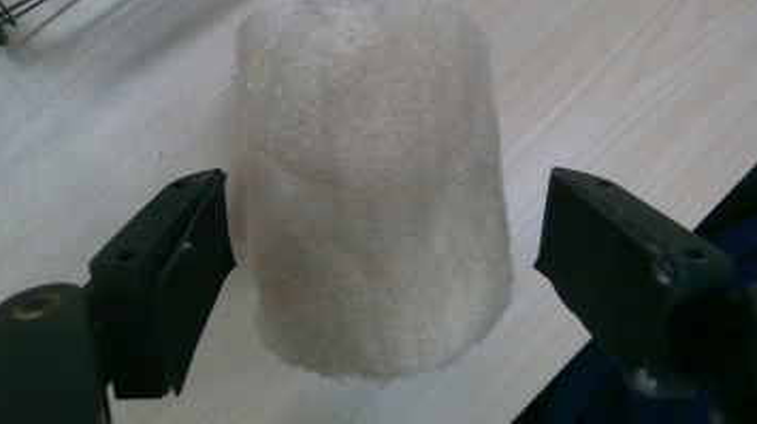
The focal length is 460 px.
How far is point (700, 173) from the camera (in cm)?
19.4
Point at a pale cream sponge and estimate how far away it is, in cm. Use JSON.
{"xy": [374, 194], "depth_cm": 9.1}
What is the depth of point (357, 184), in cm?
9.1
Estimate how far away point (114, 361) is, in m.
0.07
